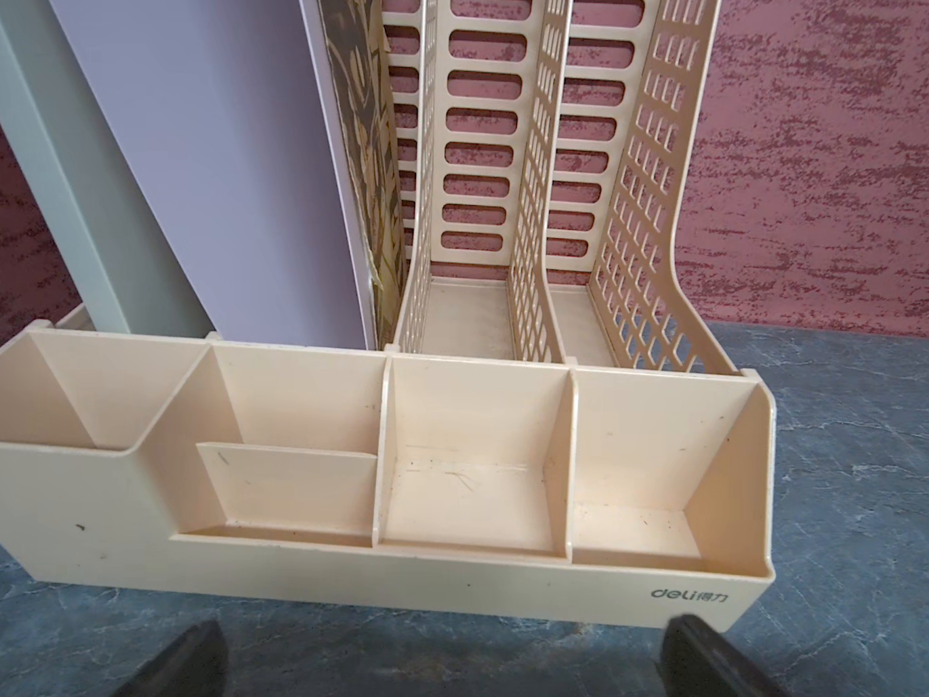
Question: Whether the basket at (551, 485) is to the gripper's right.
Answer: yep

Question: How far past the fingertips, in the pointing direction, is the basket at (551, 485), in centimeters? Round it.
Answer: 11

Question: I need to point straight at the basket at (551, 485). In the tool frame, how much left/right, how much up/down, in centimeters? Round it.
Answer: 5 right, 5 down

